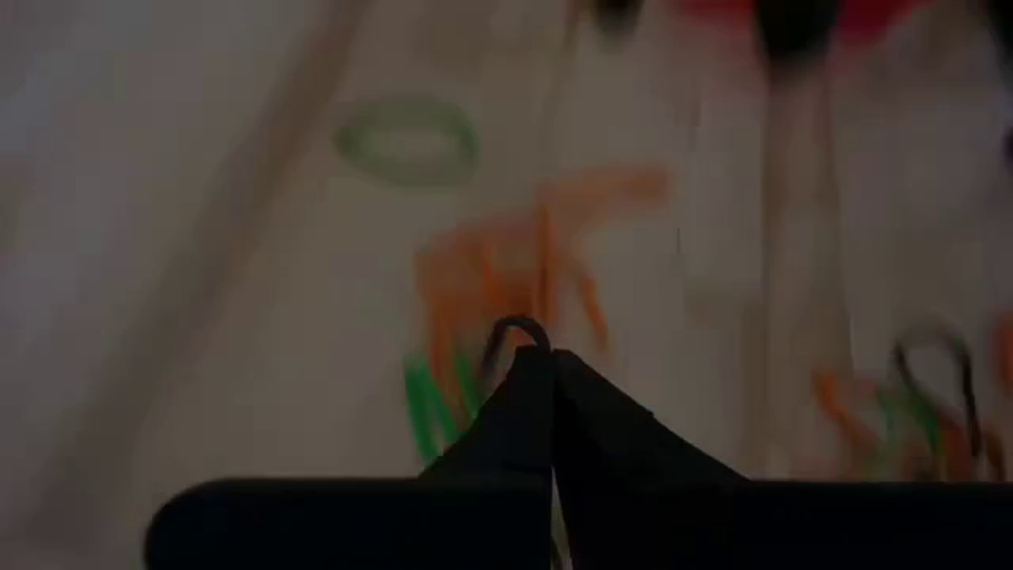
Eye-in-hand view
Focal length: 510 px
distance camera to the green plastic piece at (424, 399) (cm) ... 21.6
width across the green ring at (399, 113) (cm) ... 7.5
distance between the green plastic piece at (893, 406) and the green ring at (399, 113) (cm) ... 29.6
